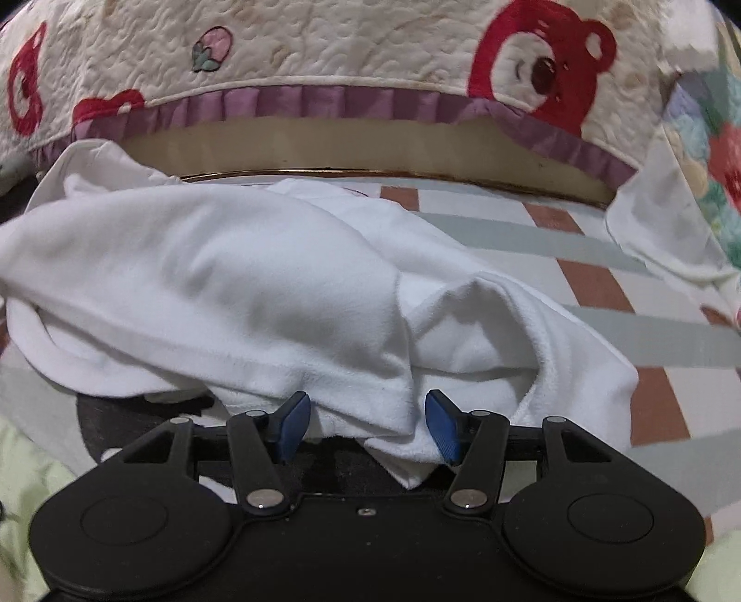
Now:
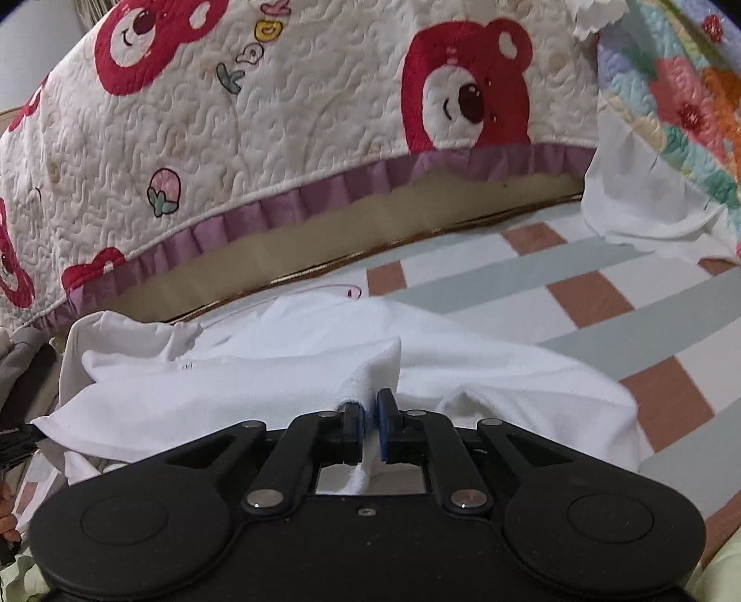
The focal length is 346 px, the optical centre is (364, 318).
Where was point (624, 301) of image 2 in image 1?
[626, 302]
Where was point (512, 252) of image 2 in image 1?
[531, 221]
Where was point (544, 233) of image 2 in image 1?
[564, 219]
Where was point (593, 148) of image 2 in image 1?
[635, 169]
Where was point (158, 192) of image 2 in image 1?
[205, 48]
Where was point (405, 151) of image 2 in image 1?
[463, 92]
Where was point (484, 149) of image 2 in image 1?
[538, 120]
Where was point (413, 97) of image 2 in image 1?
[491, 47]
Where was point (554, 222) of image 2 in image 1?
[576, 215]
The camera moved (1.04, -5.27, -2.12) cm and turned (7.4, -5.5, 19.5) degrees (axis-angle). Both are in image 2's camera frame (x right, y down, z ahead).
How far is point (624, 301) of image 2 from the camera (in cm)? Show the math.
Match in image 1: (626, 302)
Lens distortion: too large to triangulate
Depth by eye ≈ 25.7 cm
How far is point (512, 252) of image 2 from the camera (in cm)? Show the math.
Match in image 1: (531, 221)
Lens distortion: too large to triangulate
Depth by eye ≈ 36.9 cm
